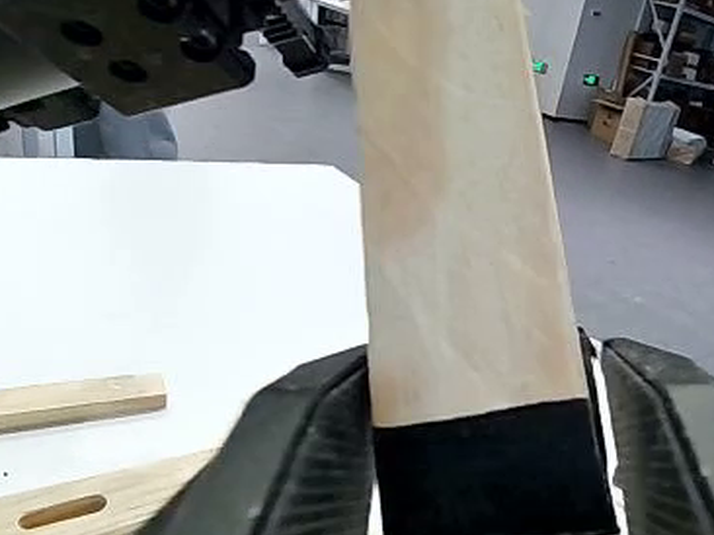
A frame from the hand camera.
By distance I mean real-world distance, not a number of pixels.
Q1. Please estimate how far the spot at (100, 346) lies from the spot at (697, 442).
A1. 44.9 cm

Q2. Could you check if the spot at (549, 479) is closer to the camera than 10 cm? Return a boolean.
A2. true

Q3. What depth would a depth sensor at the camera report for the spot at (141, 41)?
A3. 12.4 cm

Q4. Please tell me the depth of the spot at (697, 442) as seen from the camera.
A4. 5.9 cm

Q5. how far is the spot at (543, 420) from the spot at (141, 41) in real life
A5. 10.0 cm

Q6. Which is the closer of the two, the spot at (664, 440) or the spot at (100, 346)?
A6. the spot at (664, 440)

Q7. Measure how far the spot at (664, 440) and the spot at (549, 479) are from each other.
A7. 2.4 cm

